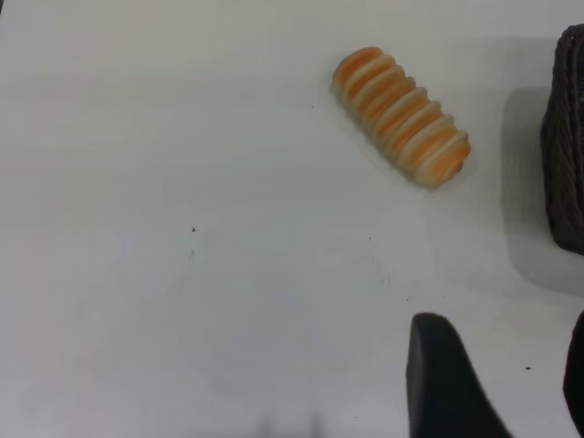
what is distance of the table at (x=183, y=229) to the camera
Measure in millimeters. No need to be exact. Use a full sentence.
In this image, the depth of the table at (x=183, y=229) is roughly 485mm.
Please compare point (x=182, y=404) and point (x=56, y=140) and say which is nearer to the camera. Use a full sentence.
Comparing how far point (x=182, y=404) and point (x=56, y=140) are from the camera, the nearer is point (x=182, y=404).
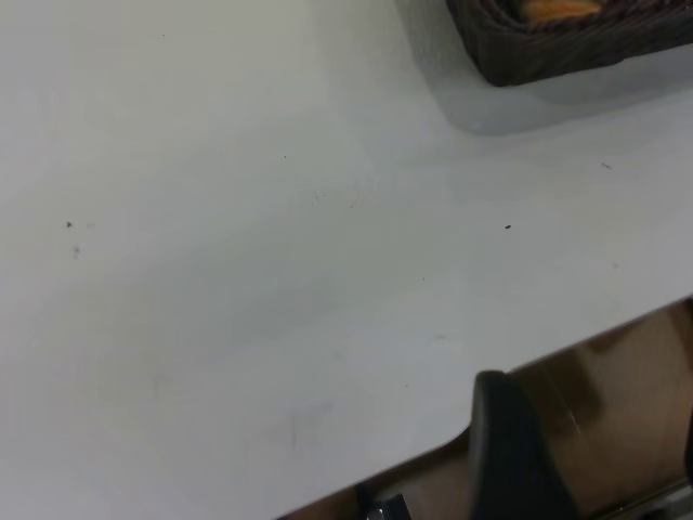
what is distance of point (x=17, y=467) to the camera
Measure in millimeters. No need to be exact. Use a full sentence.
In this image, the depth of point (x=17, y=467) is roughly 397mm.
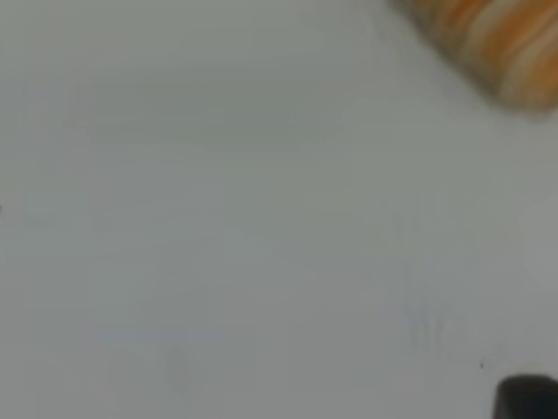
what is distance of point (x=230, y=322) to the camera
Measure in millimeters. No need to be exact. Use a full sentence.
In this image, the depth of point (x=230, y=322) is roughly 473mm.
